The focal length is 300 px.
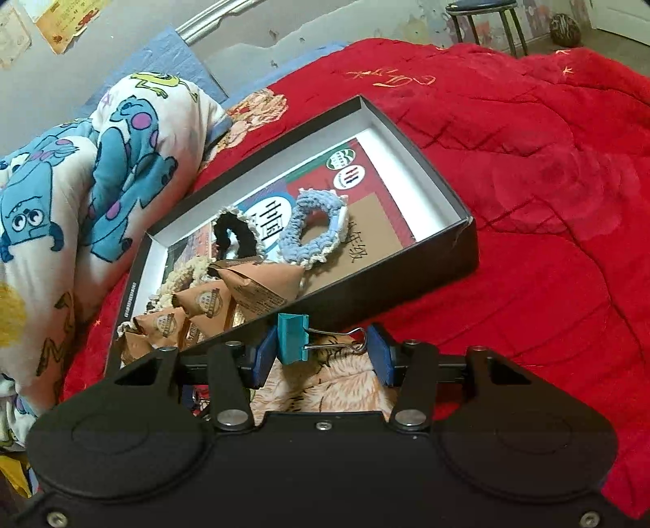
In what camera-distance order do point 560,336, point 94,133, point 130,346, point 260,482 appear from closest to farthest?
point 260,482 < point 560,336 < point 130,346 < point 94,133

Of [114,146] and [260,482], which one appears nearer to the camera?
[260,482]

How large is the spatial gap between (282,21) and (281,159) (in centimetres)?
99.9

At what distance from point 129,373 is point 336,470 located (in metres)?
0.065

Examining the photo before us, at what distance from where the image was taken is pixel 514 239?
150 mm

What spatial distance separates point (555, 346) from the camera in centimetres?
10.3

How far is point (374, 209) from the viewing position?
222mm

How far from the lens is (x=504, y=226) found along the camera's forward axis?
0.526 feet

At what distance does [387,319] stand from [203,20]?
4.013ft

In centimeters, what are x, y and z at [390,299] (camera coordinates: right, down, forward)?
(3.7, 2.4, 16.2)

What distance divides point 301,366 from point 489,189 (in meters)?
0.169

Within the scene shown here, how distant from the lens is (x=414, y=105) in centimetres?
27.6

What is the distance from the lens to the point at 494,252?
0.155 m

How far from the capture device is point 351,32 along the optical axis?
39.19 inches

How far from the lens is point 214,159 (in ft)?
1.673

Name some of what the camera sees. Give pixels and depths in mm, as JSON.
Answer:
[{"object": "box", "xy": [463, 244], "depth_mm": 142}, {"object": "teal binder clip", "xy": [293, 339], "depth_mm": 130}]

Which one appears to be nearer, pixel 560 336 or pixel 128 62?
pixel 560 336

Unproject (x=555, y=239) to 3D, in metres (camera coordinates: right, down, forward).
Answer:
(0.131, -0.009, 0.133)
